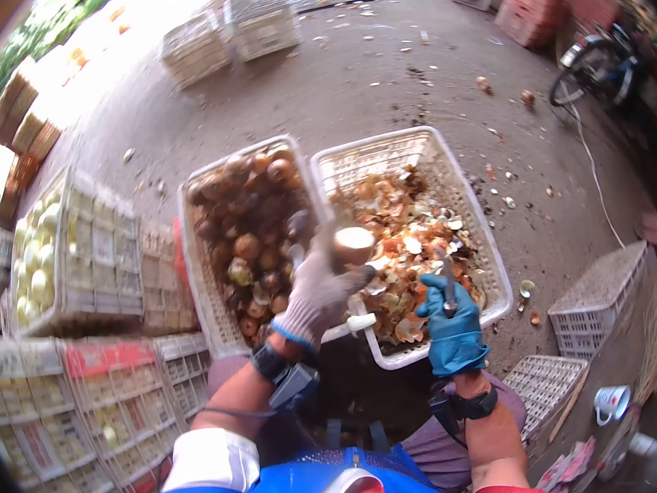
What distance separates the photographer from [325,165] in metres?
0.65

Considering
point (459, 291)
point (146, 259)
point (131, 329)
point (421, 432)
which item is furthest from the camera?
point (146, 259)

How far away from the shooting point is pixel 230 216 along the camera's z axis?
2.238 feet

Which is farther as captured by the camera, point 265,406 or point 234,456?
point 265,406

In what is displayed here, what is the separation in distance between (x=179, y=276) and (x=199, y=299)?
28.9 cm

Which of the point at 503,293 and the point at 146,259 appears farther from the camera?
the point at 146,259

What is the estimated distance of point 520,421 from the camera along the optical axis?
0.25 meters

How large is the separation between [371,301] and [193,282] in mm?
412

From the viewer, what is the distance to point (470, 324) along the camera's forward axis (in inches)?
10.92

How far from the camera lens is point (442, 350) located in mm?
283

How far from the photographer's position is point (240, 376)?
0.29 metres

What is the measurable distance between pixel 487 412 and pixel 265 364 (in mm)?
291

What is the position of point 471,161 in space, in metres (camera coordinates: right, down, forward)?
(0.567, -0.345, 0.890)

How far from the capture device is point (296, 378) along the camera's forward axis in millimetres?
270

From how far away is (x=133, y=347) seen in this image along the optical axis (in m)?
0.46

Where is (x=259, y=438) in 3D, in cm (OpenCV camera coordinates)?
(-13.0, 34.5, 36.5)

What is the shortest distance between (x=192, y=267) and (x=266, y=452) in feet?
1.46

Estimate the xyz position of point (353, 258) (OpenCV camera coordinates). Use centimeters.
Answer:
(3.3, 1.6, 34.2)

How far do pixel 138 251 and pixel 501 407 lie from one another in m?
0.84

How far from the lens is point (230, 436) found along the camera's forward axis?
0.23 meters

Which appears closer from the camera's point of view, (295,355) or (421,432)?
(295,355)

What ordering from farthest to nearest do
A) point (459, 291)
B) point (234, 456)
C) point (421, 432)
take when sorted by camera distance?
1. point (421, 432)
2. point (459, 291)
3. point (234, 456)

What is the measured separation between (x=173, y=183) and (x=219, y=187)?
0.53 m
